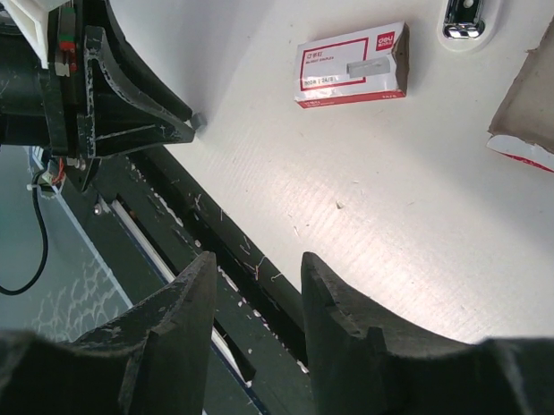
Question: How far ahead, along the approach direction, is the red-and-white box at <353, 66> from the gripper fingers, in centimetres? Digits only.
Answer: 12.3

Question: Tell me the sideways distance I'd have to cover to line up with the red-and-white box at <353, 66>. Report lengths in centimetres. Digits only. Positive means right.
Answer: 5.4

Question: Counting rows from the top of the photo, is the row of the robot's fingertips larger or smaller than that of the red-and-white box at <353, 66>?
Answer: larger

